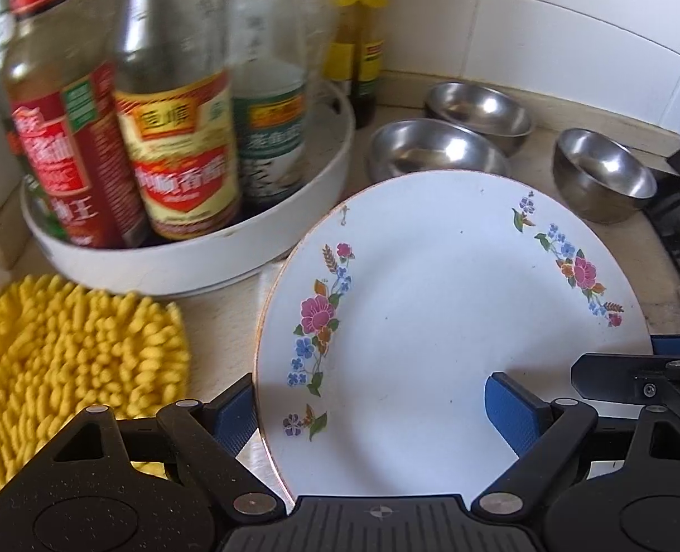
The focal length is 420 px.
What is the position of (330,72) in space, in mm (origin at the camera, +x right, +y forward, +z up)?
(-13, 371, 197)

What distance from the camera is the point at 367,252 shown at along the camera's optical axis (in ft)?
0.524

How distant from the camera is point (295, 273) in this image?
15.0 centimetres

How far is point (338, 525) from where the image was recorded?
0.180 ft

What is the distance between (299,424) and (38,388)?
0.642ft

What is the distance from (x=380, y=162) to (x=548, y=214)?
0.550 ft

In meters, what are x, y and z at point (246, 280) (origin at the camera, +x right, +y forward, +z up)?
(-0.066, 0.289, -0.003)

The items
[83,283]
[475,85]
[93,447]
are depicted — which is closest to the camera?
[93,447]

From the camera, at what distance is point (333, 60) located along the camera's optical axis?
0.361m

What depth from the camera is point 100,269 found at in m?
0.236

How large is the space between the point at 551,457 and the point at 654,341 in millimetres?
129

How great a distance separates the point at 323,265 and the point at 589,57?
0.473 meters

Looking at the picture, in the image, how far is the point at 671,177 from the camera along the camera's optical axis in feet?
1.395

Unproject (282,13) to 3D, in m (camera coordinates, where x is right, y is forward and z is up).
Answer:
(-0.036, 0.200, 0.147)

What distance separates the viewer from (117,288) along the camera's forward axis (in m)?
0.250

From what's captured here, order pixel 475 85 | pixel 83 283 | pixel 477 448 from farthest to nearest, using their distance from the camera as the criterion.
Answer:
pixel 475 85 > pixel 83 283 > pixel 477 448

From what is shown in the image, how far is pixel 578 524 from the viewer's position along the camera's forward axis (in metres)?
0.047

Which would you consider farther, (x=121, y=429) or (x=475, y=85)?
(x=475, y=85)

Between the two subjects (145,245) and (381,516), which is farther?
(145,245)

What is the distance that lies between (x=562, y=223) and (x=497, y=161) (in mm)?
167

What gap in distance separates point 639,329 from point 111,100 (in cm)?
27.9

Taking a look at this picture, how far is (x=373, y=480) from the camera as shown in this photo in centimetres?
13.2
